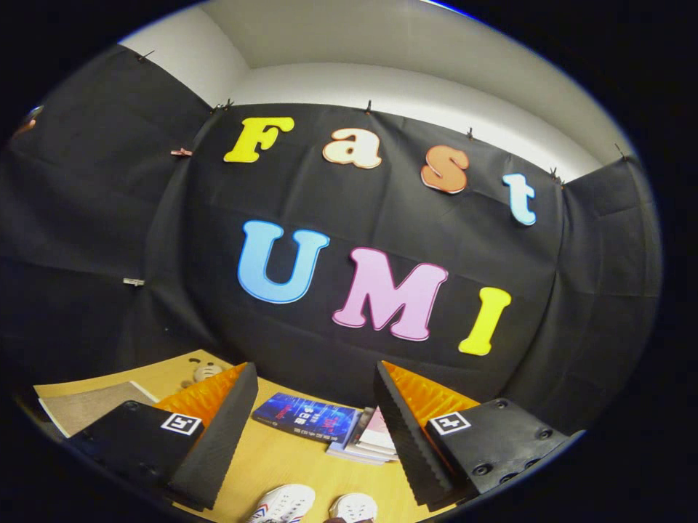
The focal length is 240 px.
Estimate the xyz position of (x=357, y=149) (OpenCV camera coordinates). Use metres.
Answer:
(0.048, -0.550, 0.926)

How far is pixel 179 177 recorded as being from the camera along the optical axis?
98.0cm

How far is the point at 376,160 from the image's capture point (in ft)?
2.977

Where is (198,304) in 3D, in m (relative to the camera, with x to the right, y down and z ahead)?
(-0.678, 0.222, 0.908)

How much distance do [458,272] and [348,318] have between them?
0.445m

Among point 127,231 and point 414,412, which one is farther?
point 127,231

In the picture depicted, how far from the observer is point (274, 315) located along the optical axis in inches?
32.93

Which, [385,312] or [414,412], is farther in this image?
[385,312]

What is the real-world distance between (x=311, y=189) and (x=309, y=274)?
0.392m

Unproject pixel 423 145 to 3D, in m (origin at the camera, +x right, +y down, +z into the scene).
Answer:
(0.341, -0.583, 0.902)

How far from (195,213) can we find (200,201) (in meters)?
0.071

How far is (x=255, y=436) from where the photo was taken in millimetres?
401

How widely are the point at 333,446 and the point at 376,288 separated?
1.937 feet

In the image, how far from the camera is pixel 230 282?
0.885 m

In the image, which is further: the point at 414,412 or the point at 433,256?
the point at 433,256

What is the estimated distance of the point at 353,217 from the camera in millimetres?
875

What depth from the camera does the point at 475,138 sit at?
2.964 feet

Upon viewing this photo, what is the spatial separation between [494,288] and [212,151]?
1550mm

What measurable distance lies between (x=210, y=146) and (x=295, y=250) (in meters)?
0.925

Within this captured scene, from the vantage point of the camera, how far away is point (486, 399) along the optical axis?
720mm

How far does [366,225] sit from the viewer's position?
865 millimetres
